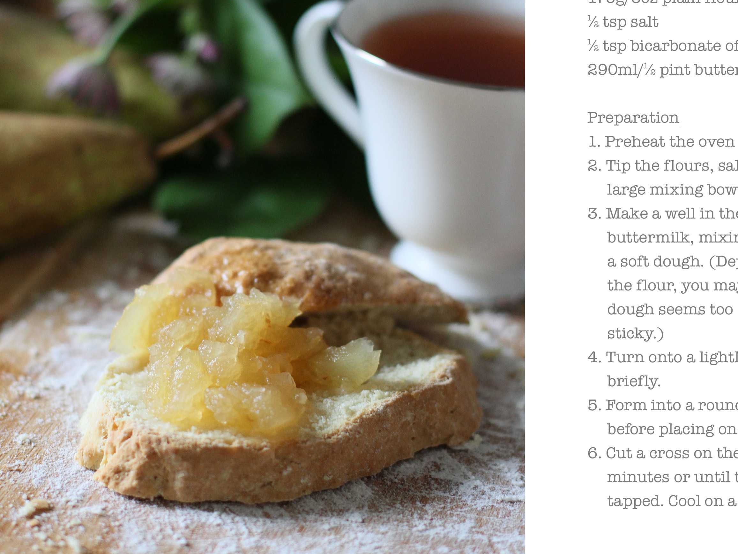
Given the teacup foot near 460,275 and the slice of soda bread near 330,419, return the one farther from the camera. The teacup foot
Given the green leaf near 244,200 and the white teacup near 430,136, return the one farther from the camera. The green leaf
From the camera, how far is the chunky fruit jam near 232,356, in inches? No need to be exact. About 11 in
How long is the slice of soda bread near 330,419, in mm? About 87 mm
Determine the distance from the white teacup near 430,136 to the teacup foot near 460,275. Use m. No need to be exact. About 0.04 m
